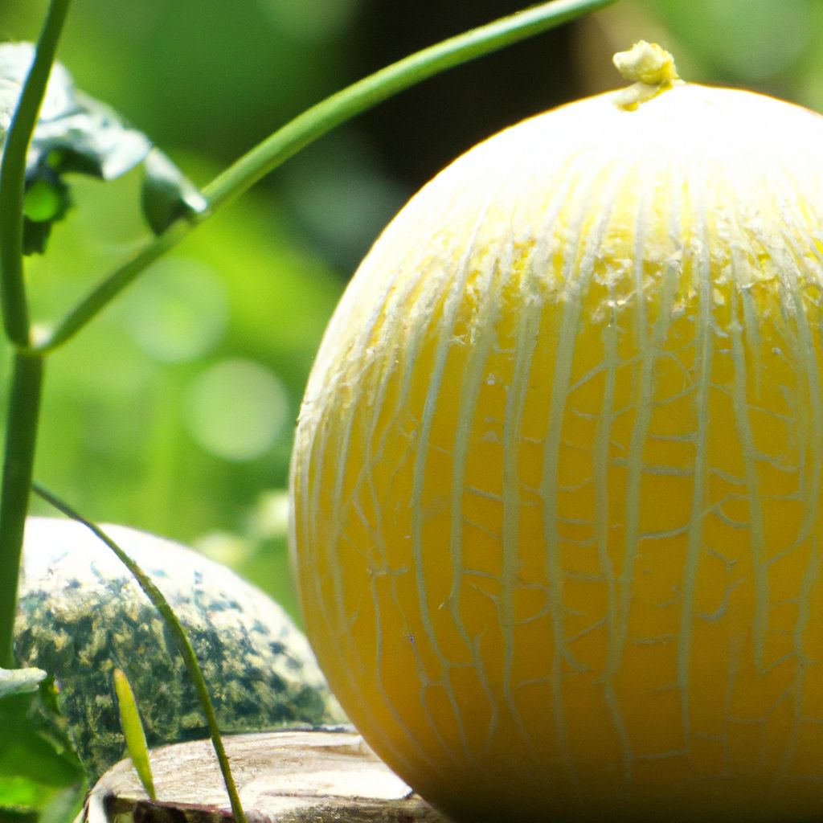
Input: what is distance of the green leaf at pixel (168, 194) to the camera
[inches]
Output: It's roughly 19.1 inches from the lens.
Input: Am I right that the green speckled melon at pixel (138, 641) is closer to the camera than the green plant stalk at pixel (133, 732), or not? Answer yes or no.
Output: no
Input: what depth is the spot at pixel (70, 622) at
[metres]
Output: Close to 0.546 metres.
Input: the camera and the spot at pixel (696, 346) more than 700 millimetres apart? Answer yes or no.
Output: no
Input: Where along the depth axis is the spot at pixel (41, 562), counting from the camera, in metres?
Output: Approximately 0.565 metres.
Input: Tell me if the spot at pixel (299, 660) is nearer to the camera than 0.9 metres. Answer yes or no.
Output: yes
